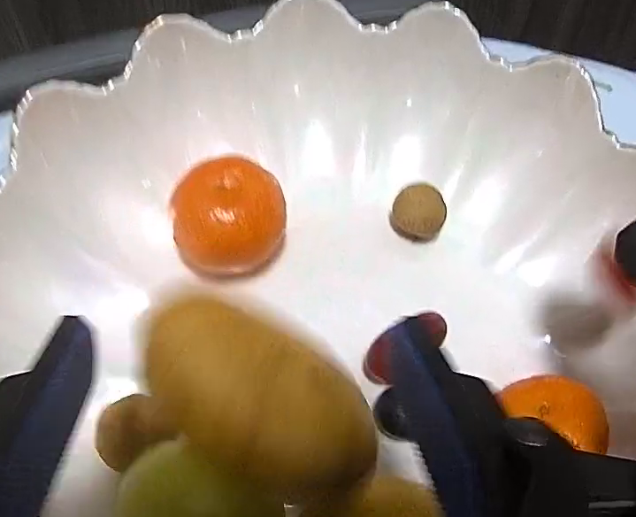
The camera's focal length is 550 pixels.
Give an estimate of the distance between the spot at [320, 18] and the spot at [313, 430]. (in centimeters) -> 18.0
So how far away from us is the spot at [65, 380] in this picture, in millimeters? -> 86
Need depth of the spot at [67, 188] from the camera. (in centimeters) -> 18.8
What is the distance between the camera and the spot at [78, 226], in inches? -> 7.6
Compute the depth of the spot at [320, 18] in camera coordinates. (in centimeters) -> 21.7
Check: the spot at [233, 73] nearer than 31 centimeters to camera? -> yes
